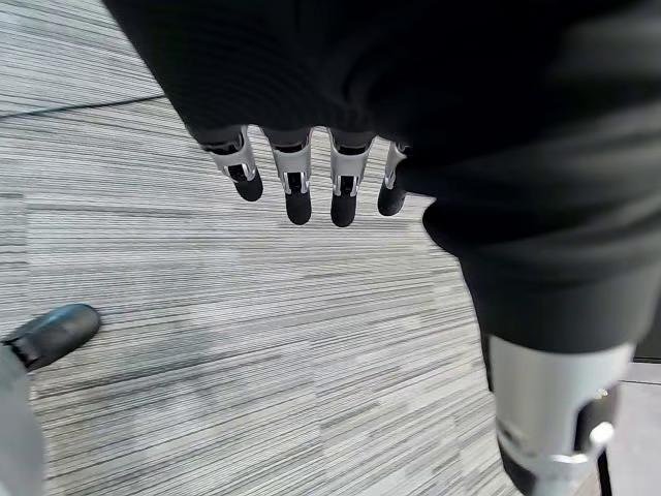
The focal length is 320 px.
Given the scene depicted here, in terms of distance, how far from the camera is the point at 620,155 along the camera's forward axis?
0.050 metres

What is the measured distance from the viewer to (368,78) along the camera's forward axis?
5.9 cm

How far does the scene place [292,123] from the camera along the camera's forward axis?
0.087m

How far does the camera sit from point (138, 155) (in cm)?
56.4

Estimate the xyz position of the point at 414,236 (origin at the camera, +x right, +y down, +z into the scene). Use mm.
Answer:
(231, -89, 970)

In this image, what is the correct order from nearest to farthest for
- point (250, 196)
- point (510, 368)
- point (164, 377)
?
point (510, 368), point (250, 196), point (164, 377)

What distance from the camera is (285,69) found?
0.069 m

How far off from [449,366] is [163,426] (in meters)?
0.790

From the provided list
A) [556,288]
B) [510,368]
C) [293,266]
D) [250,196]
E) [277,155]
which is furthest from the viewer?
[293,266]

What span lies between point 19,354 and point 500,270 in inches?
23.55

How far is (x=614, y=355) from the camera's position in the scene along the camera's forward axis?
6.8 cm

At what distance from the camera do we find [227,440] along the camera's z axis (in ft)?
1.985

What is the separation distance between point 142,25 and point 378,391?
33.70 inches

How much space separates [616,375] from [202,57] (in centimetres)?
11.3

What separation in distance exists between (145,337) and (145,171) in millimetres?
286

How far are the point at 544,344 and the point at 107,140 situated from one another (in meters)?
0.674

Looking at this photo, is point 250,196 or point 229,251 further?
point 229,251

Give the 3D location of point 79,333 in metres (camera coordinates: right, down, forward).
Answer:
(-0.388, 0.102, 0.488)

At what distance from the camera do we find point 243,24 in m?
0.060

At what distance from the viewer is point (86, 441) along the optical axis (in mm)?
490

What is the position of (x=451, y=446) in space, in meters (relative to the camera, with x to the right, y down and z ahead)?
(0.343, 0.545, 0.976)

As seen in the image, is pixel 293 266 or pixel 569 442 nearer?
pixel 569 442

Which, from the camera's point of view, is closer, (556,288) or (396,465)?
(556,288)
